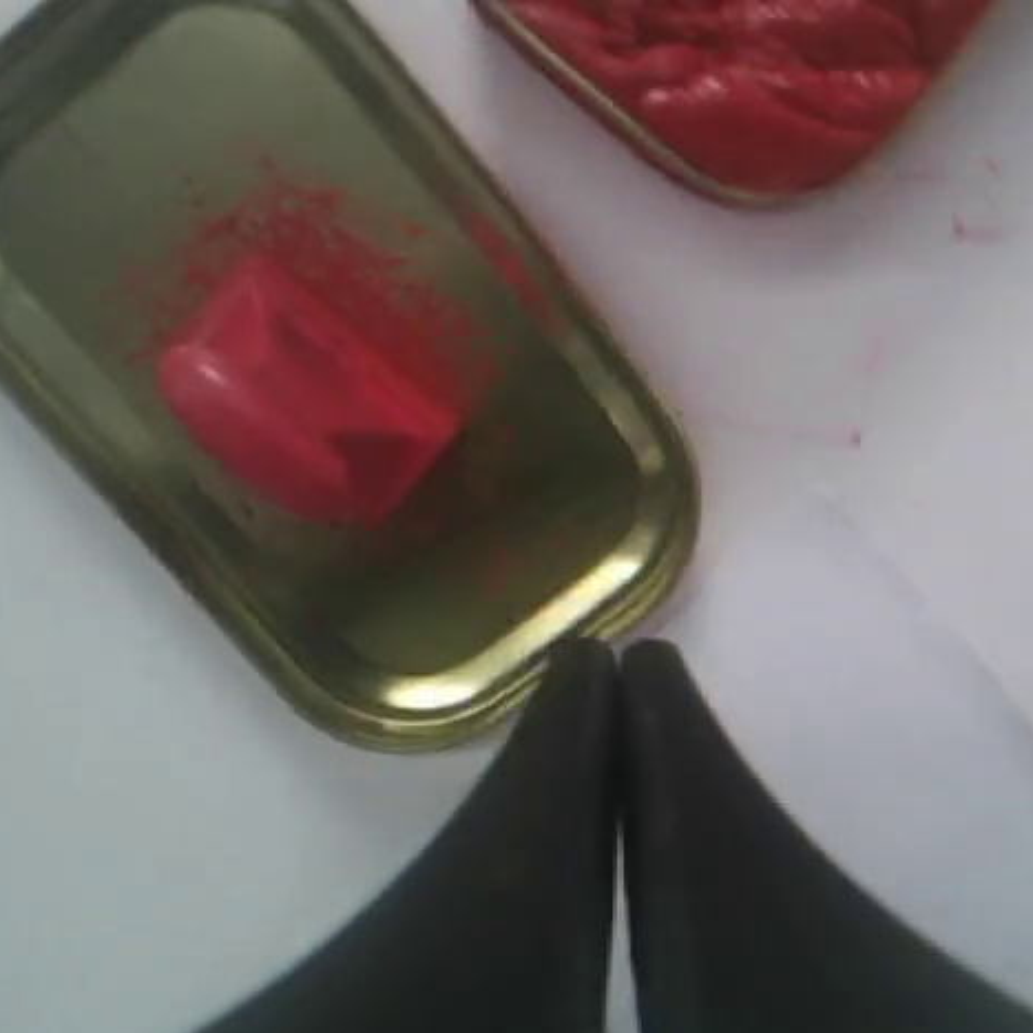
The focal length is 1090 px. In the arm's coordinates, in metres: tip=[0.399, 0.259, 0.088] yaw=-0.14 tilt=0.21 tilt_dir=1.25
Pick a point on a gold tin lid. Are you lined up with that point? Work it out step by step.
Gold tin lid: pixel (105, 131)
Spot straight below the gripper: (582, 585)
Gap right in the image ≈ -0.083 m
Gap up in the image ≈ 0.078 m
Image right, in the arm's axes = (cos(yaw), sin(yaw)) = (cos(-0.14), sin(-0.14)) = (0.990, -0.140)
Image up, in the arm's axes = (-sin(yaw), cos(yaw)) = (0.140, 0.990)
Move = gap right * image right + gap up * image up = -0.083 * (0.990, -0.140) + 0.078 * (0.140, 0.990) = (-0.071, 0.089) m
Target = tip + move = (0.399, 0.259) + (-0.071, 0.089) = (0.328, 0.348) m
Length of the move = sqrt((-0.071)^2 + 0.089^2) = 0.114 m
Lined up (within 0.02 m)? 0.114 >= 0.02, so no
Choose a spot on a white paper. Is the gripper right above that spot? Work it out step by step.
White paper: pixel (901, 731)
Spot straight below the gripper: (582, 585)
Gap right in the image ≈ 0.060 m
Gap up in the image ≈ -0.027 m
Image right, in the arm's axes = (cos(yaw), sin(yaw)) = (cos(-0.14), sin(-0.14)) = (0.990, -0.140)
Image up, in the arm's axes = (-sin(yaw), cos(yaw)) = (0.140, 0.990)
Move = gap right * image right + gap up * image up = 0.060 * (0.990, -0.140) + (-0.027) * (0.140, 0.990) = (0.056, -0.035) m
Target = tip + move = (0.399, 0.259) + (0.056, -0.035) = (0.455, 0.224) m
Length of the move = sqrt(0.056^2 + (-0.035)^2) = 0.066 m
Lined up (within 0.02 m)? 0.066 >= 0.02, so no
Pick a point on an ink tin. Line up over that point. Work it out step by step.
Ink tin: pixel (770, 78)
Spot straight below the gripper: (582, 585)
Gap right in the image ≈ 0.029 m
Gap up in the image ≈ 0.088 m
Image right, in the arm's axes = (cos(yaw), sin(yaw)) = (cos(-0.14), sin(-0.14)) = (0.990, -0.140)
Image up, in the arm's axes = (-sin(yaw), cos(yaw)) = (0.140, 0.990)
Move = gap right * image right + gap up * image up = 0.029 * (0.990, -0.140) + 0.088 * (0.140, 0.990) = (0.041, 0.083) m
Target = tip + move = (0.399, 0.259) + (0.041, 0.083) = (0.440, 0.342) m
Length of the move = sqrt(0.041^2 + 0.083^2) = 0.093 m
Lined up before the move (within 0.02 m)? 0.093 >= 0.02, so no
